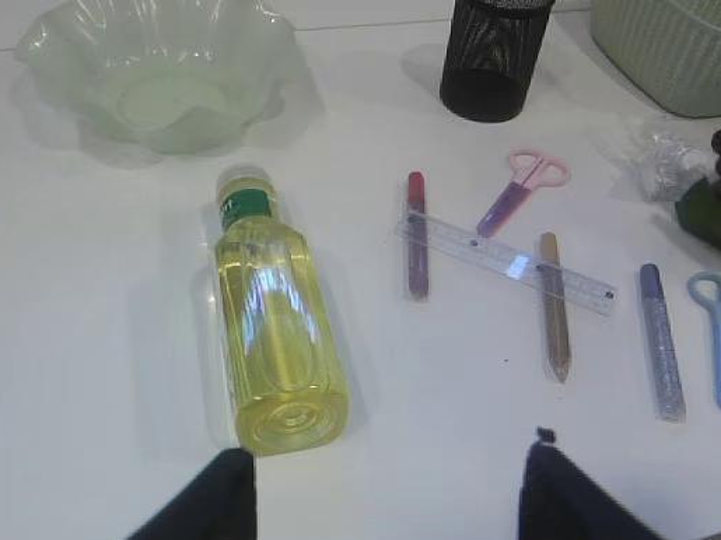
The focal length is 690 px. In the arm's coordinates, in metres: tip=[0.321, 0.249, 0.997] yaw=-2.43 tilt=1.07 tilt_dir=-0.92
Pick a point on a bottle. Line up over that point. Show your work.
Bottle: pixel (289, 385)
Where the gripper would land: below the picture
Offset right in the picture ≈ -0.027 m
Offset up in the picture ≈ 0.149 m
Picture right, in the arm's axes = (cos(yaw), sin(yaw)) = (cos(-2.43), sin(-2.43)) = (-0.757, -0.653)
Picture up, in the arm's axes = (-sin(yaw), cos(yaw)) = (0.653, -0.757)
Move = offset right * picture right + offset up * picture up = -0.027 * (-0.757, -0.653) + 0.149 * (0.653, -0.757) = (0.118, -0.095) m
New position = tip + move = (0.321, 0.249) + (0.118, -0.095) = (0.439, 0.154) m
Distance to move = sqrt(0.118^2 + (-0.095)^2) = 0.151 m
Already lined up (within 0.02 m)? 0.151 >= 0.02, so no
